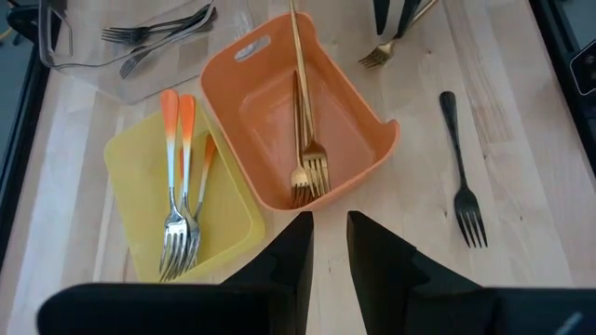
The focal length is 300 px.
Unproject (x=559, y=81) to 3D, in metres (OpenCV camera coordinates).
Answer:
(0.287, -0.099, 0.331)

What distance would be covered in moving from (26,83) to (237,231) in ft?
1.445

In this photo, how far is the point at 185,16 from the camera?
18.63 inches

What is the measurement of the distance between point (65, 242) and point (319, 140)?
1.181 ft

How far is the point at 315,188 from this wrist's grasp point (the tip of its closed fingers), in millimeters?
228

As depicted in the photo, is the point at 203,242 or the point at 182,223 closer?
the point at 182,223

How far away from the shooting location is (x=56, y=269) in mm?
386

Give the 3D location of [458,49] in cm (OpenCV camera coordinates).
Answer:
(19.2, -14.7, 36.4)

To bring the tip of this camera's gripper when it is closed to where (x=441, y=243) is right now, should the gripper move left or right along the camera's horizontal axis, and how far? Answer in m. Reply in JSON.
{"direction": "right", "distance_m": 0.134}

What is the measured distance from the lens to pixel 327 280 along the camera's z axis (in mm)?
317

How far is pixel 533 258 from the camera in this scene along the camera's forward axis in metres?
0.286

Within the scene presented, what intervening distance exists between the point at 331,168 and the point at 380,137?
6.8 centimetres

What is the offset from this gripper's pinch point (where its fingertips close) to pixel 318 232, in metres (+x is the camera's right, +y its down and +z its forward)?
(0.010, 0.049, 0.224)

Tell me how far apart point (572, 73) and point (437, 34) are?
14.7 cm

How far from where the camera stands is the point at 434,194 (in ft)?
1.053

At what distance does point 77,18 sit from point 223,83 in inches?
14.94

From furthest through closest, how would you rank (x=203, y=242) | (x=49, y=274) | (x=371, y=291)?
(x=49, y=274) > (x=203, y=242) > (x=371, y=291)

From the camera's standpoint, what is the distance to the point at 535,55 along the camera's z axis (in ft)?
1.128

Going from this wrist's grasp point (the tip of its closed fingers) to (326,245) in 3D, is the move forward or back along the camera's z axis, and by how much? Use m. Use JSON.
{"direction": "forward", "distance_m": 0.218}

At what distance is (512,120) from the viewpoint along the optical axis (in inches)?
12.88

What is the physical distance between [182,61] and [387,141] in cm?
33.1

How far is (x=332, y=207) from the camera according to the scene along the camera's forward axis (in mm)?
338

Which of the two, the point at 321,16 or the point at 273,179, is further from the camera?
the point at 321,16

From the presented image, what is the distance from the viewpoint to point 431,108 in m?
0.349

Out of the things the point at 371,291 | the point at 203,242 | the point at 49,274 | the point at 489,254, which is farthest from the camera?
the point at 49,274

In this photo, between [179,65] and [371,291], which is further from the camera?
[179,65]

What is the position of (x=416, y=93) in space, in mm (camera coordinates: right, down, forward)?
(138, -92, 358)
